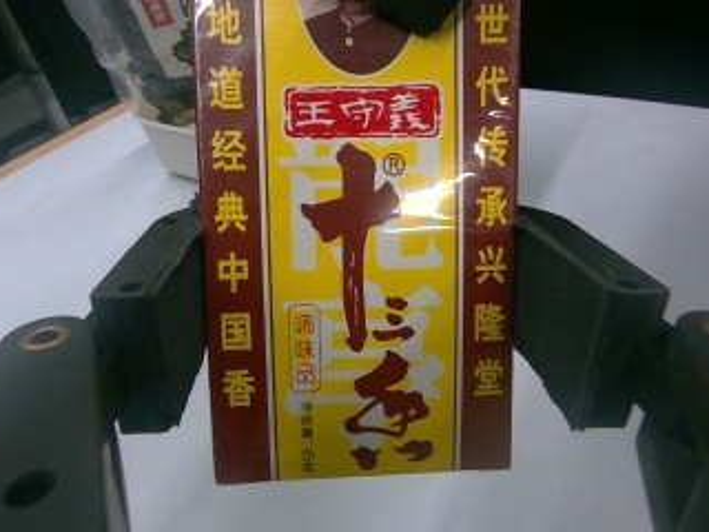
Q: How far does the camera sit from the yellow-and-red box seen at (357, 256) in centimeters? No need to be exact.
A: 8cm.
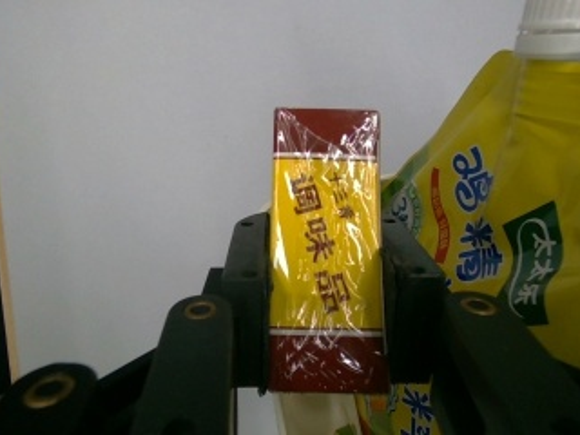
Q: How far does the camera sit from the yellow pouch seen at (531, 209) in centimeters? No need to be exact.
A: 11cm.
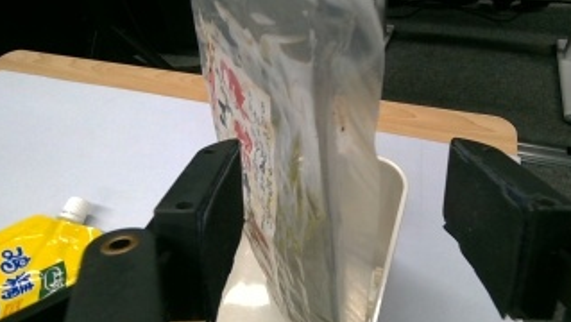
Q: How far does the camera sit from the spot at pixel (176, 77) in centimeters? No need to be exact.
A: 55cm.
